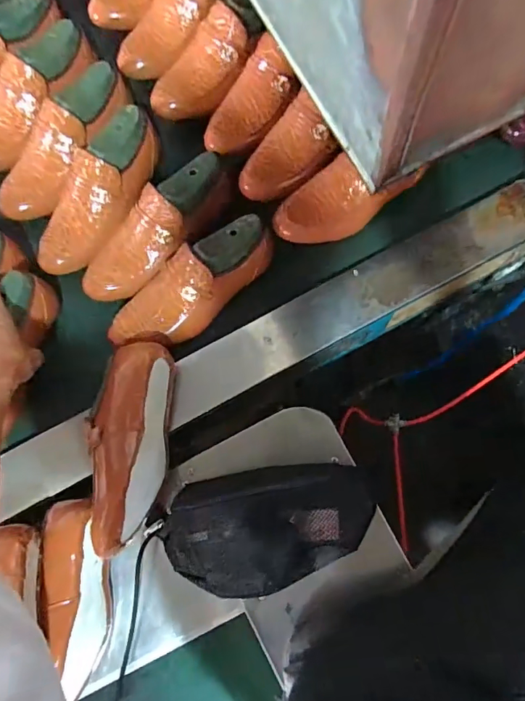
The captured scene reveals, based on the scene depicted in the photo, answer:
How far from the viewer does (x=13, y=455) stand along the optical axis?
613mm

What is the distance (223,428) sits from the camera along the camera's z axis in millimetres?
882

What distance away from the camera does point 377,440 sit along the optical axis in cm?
95.1

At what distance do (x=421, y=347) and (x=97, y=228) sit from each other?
643 millimetres

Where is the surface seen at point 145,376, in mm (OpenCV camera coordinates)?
(-142, 35, 568)

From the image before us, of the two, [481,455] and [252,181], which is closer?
[252,181]

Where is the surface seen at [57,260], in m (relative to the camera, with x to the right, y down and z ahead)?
(-0.287, -0.122, 0.679)

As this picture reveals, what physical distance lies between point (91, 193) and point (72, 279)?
127 mm

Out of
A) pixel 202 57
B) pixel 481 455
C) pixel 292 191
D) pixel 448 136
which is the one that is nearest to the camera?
pixel 448 136

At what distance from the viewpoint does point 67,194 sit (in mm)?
672

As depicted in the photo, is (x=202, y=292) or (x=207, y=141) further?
(x=207, y=141)

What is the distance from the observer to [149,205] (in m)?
0.638

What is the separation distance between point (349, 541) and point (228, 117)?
60.5cm

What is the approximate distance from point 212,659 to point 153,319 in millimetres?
470

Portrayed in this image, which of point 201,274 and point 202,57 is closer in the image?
point 201,274

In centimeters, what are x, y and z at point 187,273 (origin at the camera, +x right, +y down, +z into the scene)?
(-9.5, -9.5, 61.2)

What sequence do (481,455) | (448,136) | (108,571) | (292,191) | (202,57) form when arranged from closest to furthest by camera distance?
(448,136) → (108,571) → (292,191) → (202,57) → (481,455)

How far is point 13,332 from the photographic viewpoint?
1.876 feet

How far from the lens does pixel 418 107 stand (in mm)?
236

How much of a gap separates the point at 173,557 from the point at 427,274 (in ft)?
1.672

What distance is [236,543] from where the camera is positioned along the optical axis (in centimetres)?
53.4

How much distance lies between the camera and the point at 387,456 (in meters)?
0.942

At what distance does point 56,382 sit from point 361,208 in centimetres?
50.7
